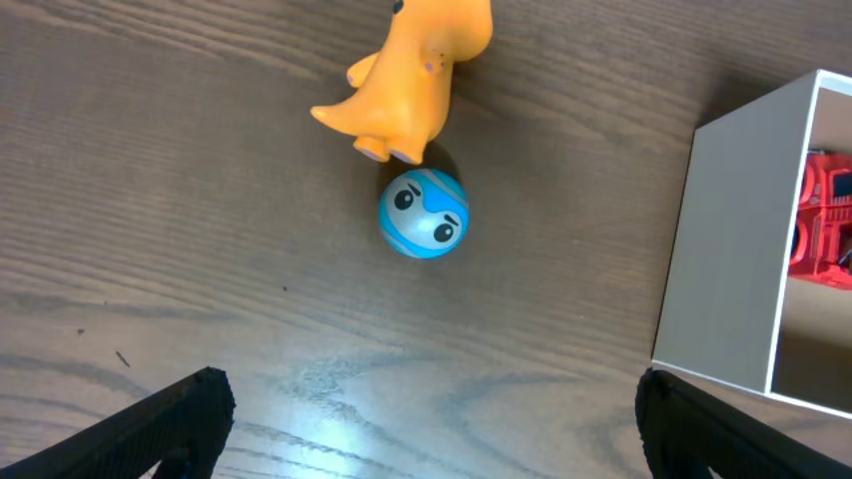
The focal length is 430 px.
Turn the image a quarter turn counterclockwise. Which of the orange dinosaur toy or the blue face ball would then be further left?
Answer:
the orange dinosaur toy
With y pointing up, when moving the mouse from the blue face ball to the orange dinosaur toy, is the vertical offset positive or negative?
Answer:
positive
